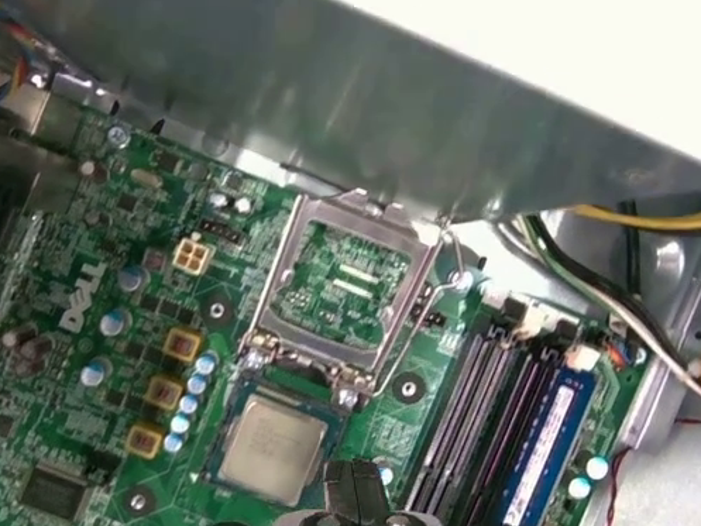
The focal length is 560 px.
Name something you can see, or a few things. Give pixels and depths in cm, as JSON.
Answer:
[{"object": "green motherboard", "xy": [38, 404], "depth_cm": 19.1}, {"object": "white wordmark", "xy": [82, 299], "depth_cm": 19.2}]

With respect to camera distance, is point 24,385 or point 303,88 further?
point 24,385

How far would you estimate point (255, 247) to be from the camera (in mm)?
197

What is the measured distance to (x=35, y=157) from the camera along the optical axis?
0.162 m

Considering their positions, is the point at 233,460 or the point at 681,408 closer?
the point at 233,460

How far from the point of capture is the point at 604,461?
0.202 meters

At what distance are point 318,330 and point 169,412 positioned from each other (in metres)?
0.059

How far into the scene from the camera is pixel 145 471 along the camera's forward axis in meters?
0.196

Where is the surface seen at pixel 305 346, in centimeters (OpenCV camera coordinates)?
(-1.6, 2.9, 19.3)

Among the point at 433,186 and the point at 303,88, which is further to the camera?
the point at 433,186

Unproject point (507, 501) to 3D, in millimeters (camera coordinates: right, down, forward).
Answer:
(54, 82, 194)

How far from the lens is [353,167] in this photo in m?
0.152

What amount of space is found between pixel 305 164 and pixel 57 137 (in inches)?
3.27

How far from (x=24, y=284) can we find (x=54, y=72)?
0.076m

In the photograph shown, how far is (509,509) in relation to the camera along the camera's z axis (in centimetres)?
19.1

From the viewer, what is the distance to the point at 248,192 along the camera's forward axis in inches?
7.70

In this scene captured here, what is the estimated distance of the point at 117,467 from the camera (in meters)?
0.194

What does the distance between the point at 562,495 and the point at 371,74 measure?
0.187 m
